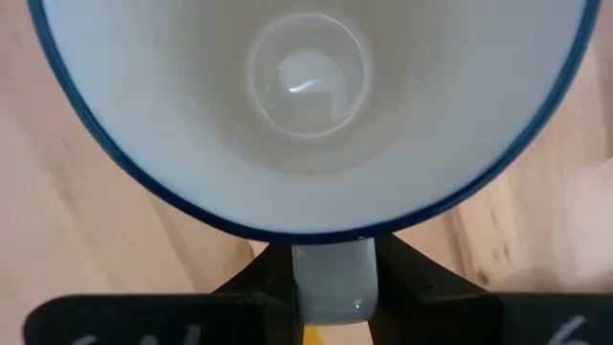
<question>Give me the depth of the spot at (297,264). Report lengths in millimeters.</question>
<answer>about 71 mm</answer>
<question>Give me the depth of the spot at (386,285). Report lengths in millimeters.</question>
<answer>about 74 mm</answer>
<question>Give me the depth of the spot at (135,221). Report lengths in millimeters.</question>
<answer>about 189 mm</answer>
<question>Give me the depth of the spot at (19,283). Report lengths in millimeters.</question>
<answer>about 187 mm</answer>
<question>Give me the depth of the spot at (99,37). Report lengths in millimeters.</question>
<answer>about 61 mm</answer>
